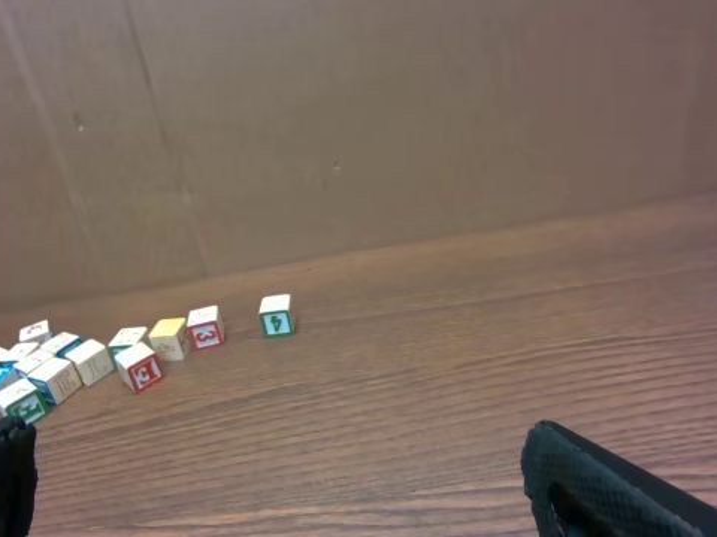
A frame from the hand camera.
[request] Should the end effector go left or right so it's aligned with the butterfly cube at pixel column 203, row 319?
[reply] left
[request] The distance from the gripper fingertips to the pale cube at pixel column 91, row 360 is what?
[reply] approx. 42.2 centimetres
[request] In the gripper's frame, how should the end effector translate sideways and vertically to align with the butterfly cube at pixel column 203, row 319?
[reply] 9.0 centimetres to the left / 17.8 centimetres down
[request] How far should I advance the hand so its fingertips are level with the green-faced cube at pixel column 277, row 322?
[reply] approx. 34.0 centimetres
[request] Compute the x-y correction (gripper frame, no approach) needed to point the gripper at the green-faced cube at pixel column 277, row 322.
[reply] 1.7 centimetres to the left / 17.8 centimetres down
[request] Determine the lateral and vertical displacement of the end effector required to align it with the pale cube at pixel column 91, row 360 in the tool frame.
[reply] 19.5 centimetres to the left / 20.5 centimetres down
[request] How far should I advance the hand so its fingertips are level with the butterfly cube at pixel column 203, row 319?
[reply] approx. 34.5 centimetres
